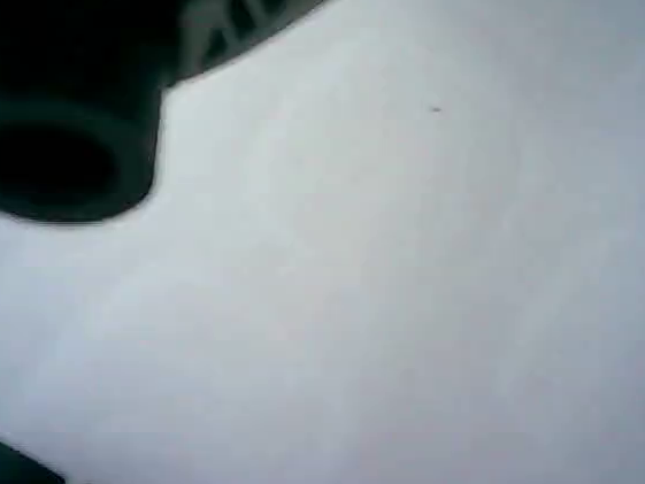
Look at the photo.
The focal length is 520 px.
Let me know the depth of the spot at pixel (413, 475). Use centimeters.
26.2 centimeters

Tell me how far into the scene the spot at pixel (216, 382) sits, measured from the camera. Use centimeters.
24.7 centimeters

Is the spot at pixel (419, 456) at less than 60 centimeters from the camera? Yes or no?
yes

In this image, is the spot at pixel (191, 398) over 40 centimeters away from the camera? Yes or no?
no

Give me the range from the camera to the spot at pixel (562, 325). Use centimeters.
25.1 centimeters

